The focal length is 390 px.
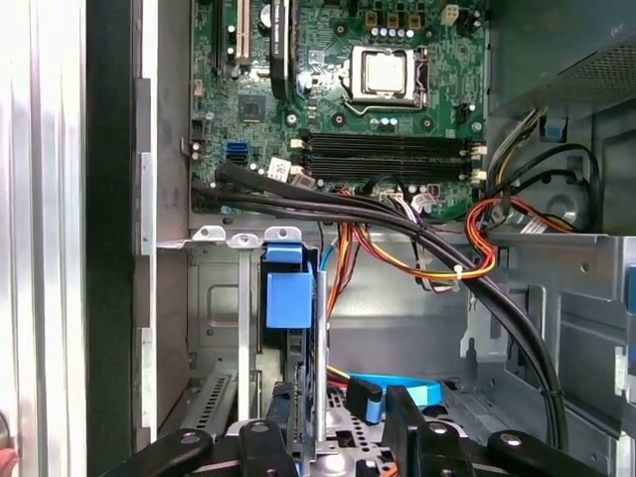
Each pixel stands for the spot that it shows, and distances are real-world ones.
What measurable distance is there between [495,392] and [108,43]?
343 millimetres

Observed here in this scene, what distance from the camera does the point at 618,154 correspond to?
32.4 centimetres

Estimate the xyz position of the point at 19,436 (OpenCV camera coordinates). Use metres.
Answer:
(-0.255, 0.165, 0.331)

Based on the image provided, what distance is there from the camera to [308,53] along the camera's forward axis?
0.324 meters

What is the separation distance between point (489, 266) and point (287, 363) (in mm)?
148

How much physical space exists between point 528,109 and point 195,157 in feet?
0.908

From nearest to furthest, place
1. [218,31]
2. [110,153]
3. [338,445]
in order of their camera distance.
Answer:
[110,153]
[338,445]
[218,31]

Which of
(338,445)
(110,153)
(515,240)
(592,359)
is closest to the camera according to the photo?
(110,153)

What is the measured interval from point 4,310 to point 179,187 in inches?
7.54

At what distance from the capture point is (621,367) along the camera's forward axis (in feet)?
0.618

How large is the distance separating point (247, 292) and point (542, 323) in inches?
7.59

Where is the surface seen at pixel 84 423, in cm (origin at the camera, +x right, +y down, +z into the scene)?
(-9.9, 7.6, 16.4)

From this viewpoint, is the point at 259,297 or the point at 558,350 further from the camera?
the point at 558,350

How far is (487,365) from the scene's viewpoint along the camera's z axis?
33.0cm

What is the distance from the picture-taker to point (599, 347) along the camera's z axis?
0.683 feet

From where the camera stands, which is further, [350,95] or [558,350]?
[350,95]

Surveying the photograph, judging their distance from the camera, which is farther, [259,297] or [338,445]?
[338,445]

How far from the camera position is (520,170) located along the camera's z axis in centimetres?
32.3

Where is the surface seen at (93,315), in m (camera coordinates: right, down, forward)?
(-0.094, 0.030, 0.163)

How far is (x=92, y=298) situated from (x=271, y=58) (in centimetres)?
18.2

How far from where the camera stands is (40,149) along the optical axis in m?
0.326

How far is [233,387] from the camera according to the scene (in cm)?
29.9

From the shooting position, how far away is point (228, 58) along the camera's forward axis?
317 millimetres
